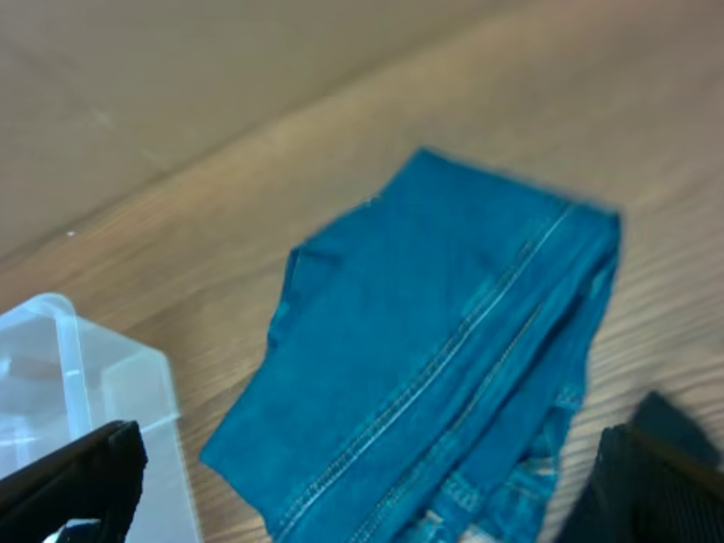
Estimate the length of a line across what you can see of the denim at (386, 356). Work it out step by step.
Real size: about 24.6 cm
Opposite edges: (274, 319), (570, 418)
Size in pixels = sqrt((570 - 274)^2 + (418 - 319)^2) = 312 px
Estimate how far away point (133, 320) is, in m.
0.502
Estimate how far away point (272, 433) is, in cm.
35.8
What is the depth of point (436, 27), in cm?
50.7
